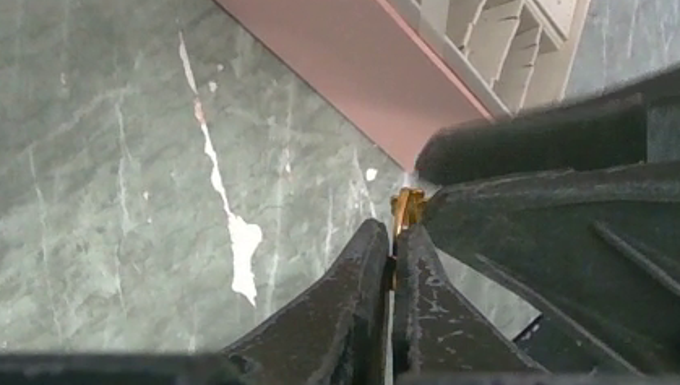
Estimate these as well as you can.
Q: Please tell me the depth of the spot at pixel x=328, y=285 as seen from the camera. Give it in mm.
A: ~106 mm
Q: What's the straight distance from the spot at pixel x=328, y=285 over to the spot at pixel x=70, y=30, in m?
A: ~0.187 m
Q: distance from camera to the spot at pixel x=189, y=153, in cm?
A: ~28.5 cm
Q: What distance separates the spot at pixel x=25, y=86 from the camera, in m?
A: ~0.244 m
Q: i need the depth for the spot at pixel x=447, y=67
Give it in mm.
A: ~270 mm
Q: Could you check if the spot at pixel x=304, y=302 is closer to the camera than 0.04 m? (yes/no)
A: No
